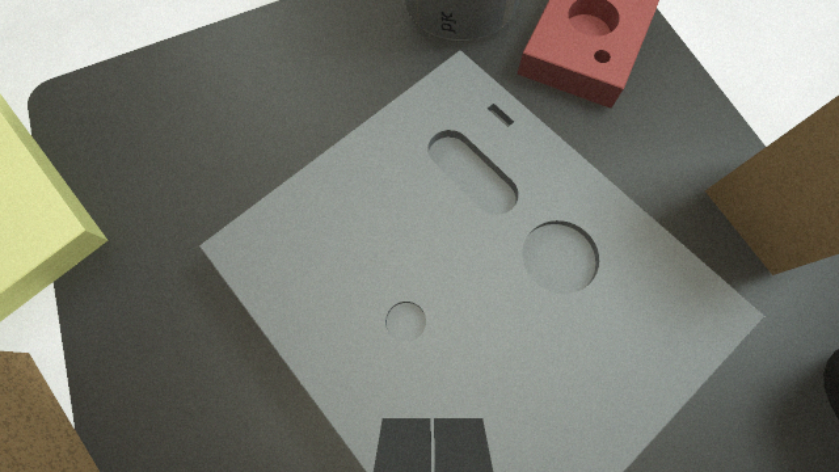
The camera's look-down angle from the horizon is 71 deg.
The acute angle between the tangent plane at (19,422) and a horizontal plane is 90 deg.
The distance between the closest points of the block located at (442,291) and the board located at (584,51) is 3 cm.
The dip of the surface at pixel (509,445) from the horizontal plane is 0 deg.
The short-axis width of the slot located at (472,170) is 2 cm.
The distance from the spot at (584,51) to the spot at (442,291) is 14 cm.
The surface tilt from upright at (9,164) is 90 deg.
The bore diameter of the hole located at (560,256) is 3 cm.
